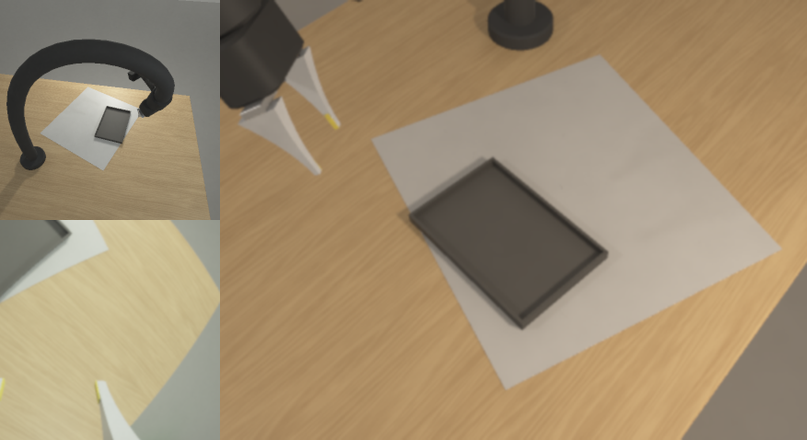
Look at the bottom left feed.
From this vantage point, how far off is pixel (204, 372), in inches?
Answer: About 64.3 inches.
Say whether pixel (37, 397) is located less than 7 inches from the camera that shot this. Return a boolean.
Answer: False
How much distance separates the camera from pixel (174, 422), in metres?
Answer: It's 1.565 metres away.
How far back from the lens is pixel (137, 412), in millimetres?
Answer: 386 millimetres.
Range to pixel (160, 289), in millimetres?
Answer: The depth is 381 millimetres.
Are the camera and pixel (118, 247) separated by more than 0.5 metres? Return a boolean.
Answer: False
